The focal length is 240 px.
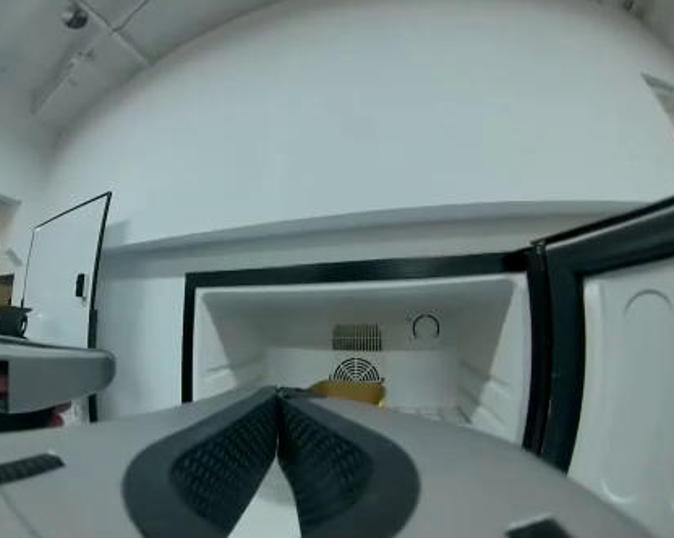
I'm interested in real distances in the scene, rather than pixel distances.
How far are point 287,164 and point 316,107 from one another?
277mm

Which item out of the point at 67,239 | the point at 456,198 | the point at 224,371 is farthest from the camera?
the point at 67,239

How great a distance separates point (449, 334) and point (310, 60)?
3.977 ft

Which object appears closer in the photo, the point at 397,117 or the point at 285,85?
the point at 397,117

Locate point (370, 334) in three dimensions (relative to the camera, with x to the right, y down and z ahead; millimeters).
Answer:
(62, 119, 447)

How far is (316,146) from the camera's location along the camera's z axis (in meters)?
0.836

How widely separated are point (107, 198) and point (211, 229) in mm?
634

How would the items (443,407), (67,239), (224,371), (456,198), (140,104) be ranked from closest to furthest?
(224,371)
(443,407)
(456,198)
(67,239)
(140,104)

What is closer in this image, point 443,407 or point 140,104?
point 443,407

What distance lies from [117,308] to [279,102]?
1402mm

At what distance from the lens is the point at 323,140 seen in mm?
836

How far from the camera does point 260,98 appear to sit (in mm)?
931

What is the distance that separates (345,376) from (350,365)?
23 mm

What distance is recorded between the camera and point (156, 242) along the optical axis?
91.5 cm

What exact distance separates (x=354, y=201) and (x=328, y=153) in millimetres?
214

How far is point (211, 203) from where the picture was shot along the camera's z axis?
2.846 ft

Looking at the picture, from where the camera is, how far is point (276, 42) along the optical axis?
99.8 cm

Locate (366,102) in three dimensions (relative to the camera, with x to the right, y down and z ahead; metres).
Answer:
(0.137, -0.618, 0.836)

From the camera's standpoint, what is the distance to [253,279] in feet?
0.898

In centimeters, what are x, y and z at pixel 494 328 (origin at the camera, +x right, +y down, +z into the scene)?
(18.9, 6.8, 27.6)

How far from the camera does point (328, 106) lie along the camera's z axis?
86.1cm

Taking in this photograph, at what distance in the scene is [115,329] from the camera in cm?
101.3

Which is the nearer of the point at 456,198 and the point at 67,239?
the point at 456,198
